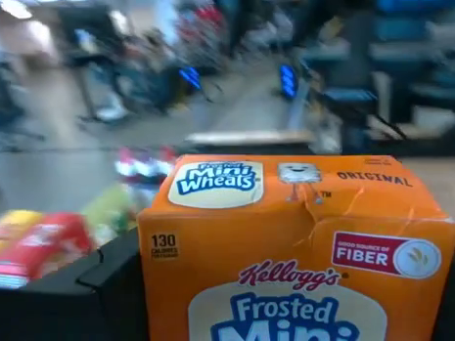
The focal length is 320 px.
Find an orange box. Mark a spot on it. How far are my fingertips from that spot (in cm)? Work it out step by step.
Where the fingertips would meet: at (277, 223), depth ≈ 11.0 cm
Orange box: at (298, 244), depth ≈ 7.0 cm
Ahead = object depth − fingertip depth = 7.0 − 11.0 = -4.0 cm
Right of the fingertips ≈ 0.1 cm
Down from the fingertips ≈ -0.2 cm
Total distance = √(ahead² + right² + down²) = √((-4.0)² + 0.1² + (-0.2)²) = 4.0 cm
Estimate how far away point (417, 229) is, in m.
0.069
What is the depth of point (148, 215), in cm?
7.0
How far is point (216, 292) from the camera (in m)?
0.073
